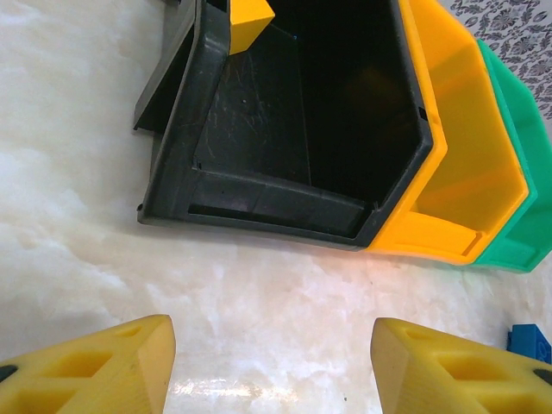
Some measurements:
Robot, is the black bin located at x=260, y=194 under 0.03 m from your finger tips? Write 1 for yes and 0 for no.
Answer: 0
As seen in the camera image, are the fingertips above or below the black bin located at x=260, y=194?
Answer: below
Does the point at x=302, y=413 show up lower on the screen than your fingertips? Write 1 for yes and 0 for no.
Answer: 1
